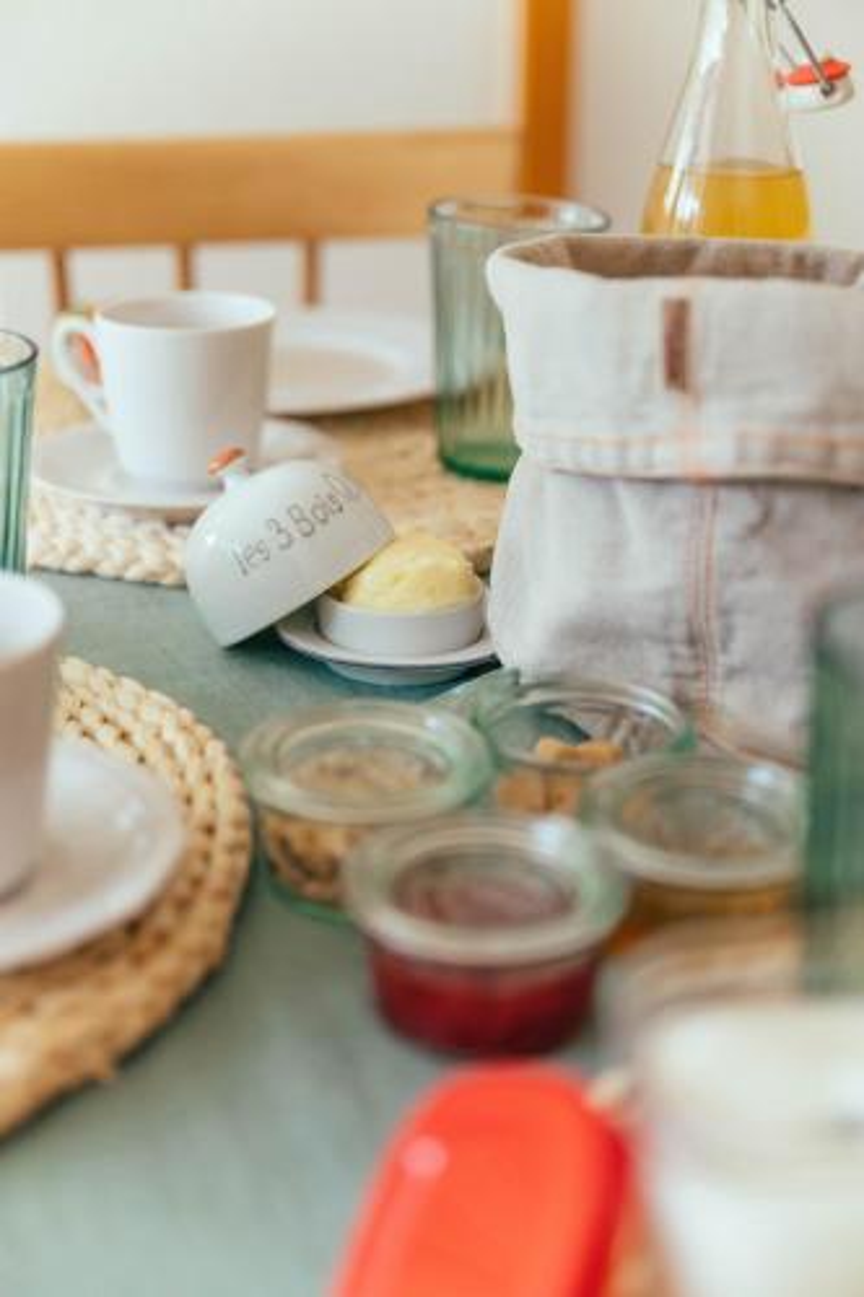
depth reading for the spot at [250, 195] - 1.88 meters.
the jar with red jam at [483, 929] distance from lens - 1.01 meters.
depth reading for the jar with cracker at [354, 784] - 1.10 meters.
the spot at [460, 252] observed depth - 1.50 meters.
camera range to the woven rattan placemat at [361, 455] - 1.54 meters.
the white saucer at [115, 488] observed depth - 1.45 meters.
